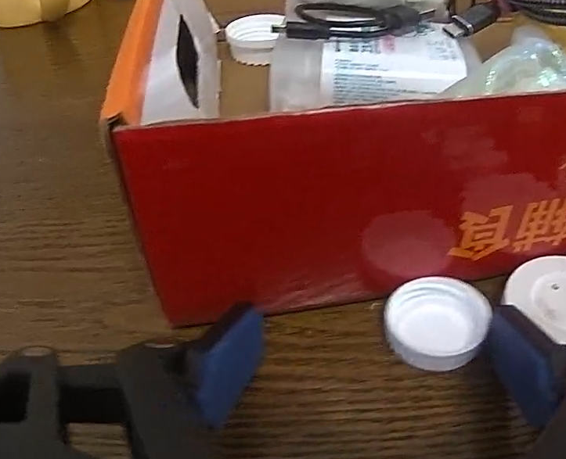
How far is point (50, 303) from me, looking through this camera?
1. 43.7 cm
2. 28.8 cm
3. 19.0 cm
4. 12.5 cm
3.
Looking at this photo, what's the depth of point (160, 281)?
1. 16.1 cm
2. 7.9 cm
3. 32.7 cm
1.
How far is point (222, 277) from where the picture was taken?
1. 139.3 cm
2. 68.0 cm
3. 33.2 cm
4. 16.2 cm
4.
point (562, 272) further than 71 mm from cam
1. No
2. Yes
2.
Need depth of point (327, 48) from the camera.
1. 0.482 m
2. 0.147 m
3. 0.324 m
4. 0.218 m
4.
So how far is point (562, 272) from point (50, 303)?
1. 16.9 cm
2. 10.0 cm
1.
